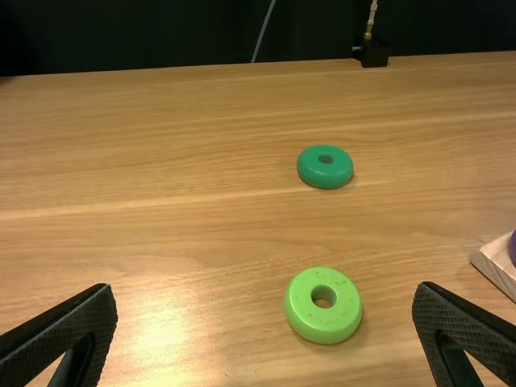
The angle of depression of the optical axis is 43 deg.
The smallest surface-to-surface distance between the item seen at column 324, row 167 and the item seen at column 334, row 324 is 10.5 cm.
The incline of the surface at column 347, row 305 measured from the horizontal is 1 deg.
